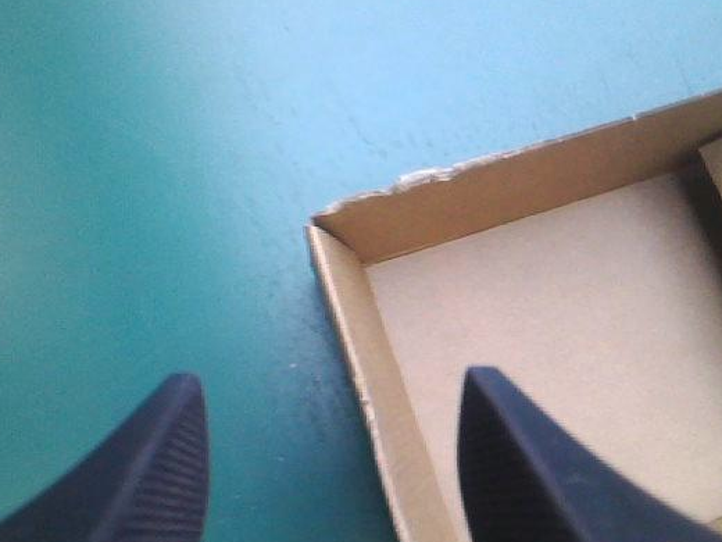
Q1. What distance separates pixel [497, 396] from the camera?
A1. 105 mm

Q2. is the camera less than 200 mm away from pixel [79, 359]
(yes/no)
A2. no

Q3. How far into the scene is pixel [60, 313], counting from the camera?
A3. 379 mm

Q4. What's the range from the camera to pixel [240, 72]?
A4. 406 mm

Q5. If I'm looking through this camera, how far away is pixel [84, 15]?
A5. 411 mm

Q6. how far apart pixel [79, 359] and pixel [240, 72]
A6. 189 mm

Q7. Checking: how far is pixel [475, 67] from my camera right now?
A7. 406 mm

Q8. Checking: how far is pixel [435, 157] from my camera right now?
A8. 396 mm

